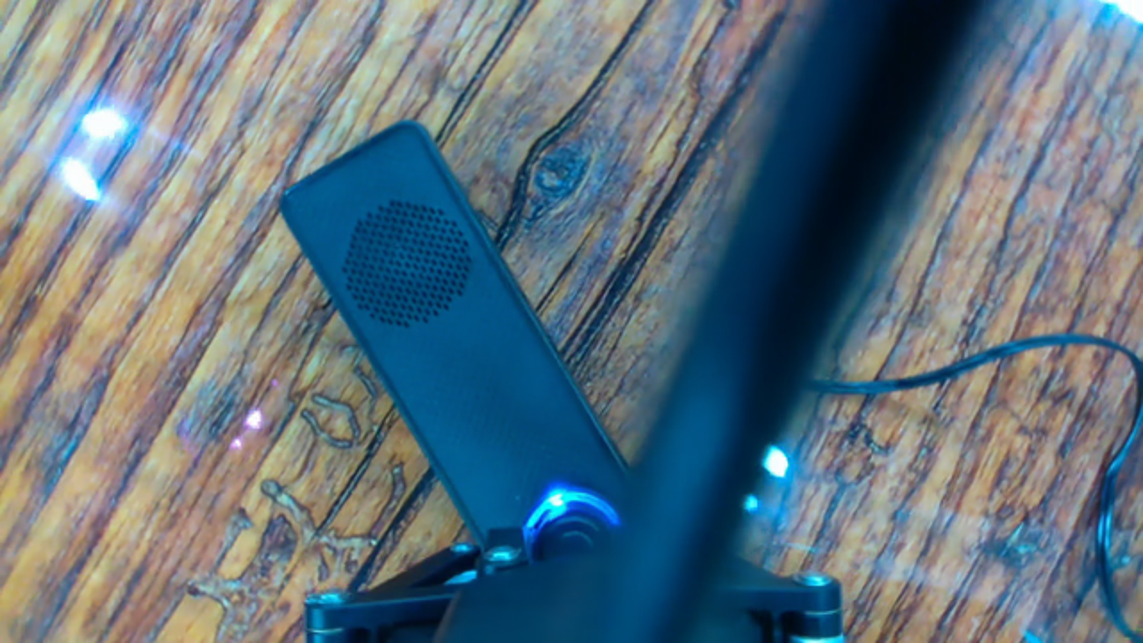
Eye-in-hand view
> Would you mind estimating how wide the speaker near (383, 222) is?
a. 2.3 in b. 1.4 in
a
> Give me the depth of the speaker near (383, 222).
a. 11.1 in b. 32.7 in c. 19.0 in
a
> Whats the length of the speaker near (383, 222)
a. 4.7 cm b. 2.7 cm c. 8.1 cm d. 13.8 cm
d
